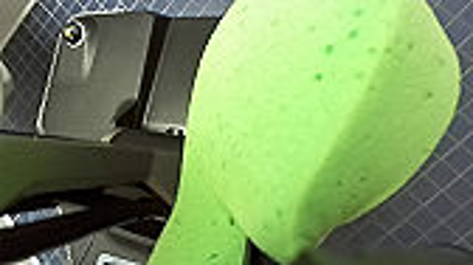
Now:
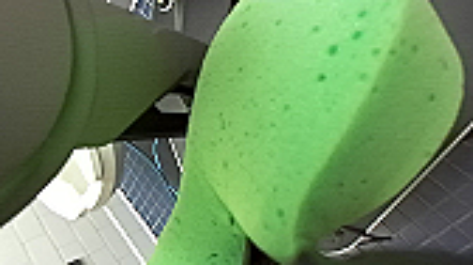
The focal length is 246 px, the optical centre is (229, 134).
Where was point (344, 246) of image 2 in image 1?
out of view
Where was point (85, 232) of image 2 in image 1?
out of view
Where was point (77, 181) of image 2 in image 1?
out of view
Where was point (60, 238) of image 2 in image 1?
out of view
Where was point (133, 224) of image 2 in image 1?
out of view
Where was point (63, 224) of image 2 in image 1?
out of view
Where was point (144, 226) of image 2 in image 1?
out of view
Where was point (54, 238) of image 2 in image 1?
out of view
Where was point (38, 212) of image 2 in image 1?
out of view
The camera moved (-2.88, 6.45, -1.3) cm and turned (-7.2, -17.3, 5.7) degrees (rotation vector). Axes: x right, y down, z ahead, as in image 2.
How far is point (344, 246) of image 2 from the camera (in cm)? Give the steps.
Same point in image 1: out of view, so can't triangulate
Estimated depth ≈ 39.2 cm
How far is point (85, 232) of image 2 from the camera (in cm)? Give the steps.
Same point in image 1: out of view, so can't triangulate
Estimated depth ≈ 96.7 cm
